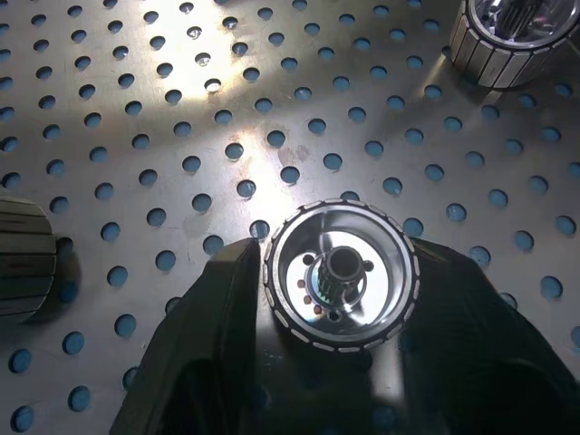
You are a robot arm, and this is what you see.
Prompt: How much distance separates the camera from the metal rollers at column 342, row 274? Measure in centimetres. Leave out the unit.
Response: 9.1

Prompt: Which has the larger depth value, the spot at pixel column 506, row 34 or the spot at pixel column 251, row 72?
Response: spot at pixel column 251, row 72

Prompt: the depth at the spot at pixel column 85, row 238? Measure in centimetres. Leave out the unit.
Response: 11.8

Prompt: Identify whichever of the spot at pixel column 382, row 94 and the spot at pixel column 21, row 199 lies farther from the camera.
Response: spot at pixel column 382, row 94

